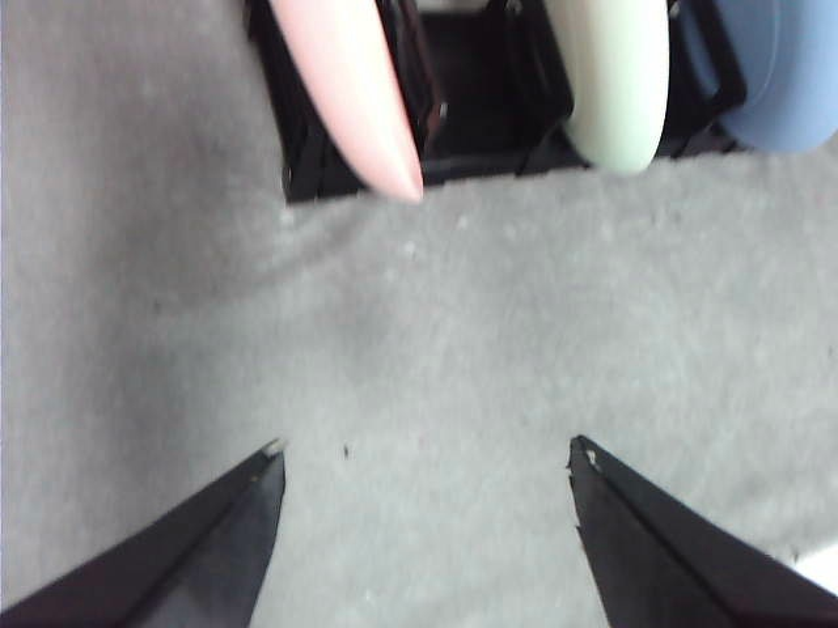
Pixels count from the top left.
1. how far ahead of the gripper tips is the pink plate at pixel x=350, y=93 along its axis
About 14.8 centimetres.
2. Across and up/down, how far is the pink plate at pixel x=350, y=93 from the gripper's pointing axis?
The gripper should go 3.2 centimetres to the left and 7.0 centimetres up.
